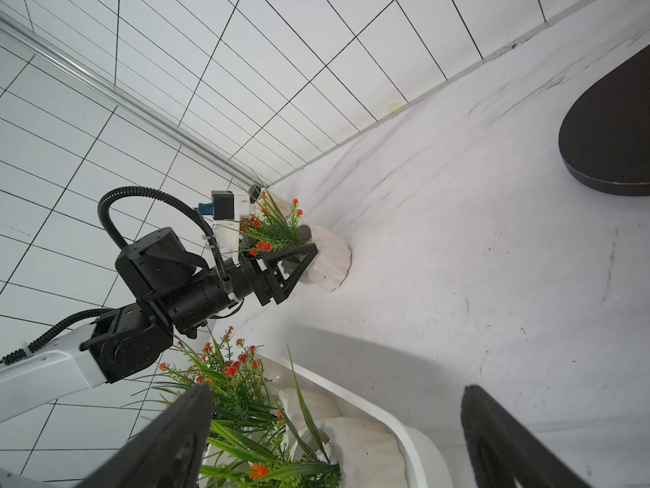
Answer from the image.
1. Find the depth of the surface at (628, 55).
around 24.9 cm
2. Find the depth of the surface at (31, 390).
around 30.9 cm
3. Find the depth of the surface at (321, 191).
around 62.8 cm
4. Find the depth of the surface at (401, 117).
around 50.0 cm
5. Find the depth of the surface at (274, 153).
around 78.9 cm
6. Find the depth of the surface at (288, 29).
around 46.1 cm
